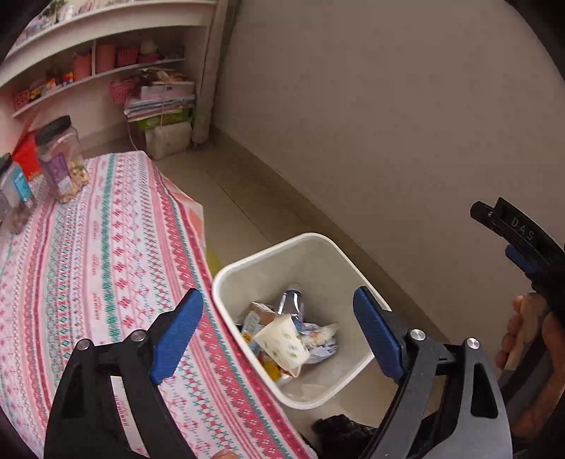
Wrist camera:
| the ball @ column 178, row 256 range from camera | no ball visible |
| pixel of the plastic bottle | column 291, row 305 |
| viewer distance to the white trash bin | 34.8 centimeters |
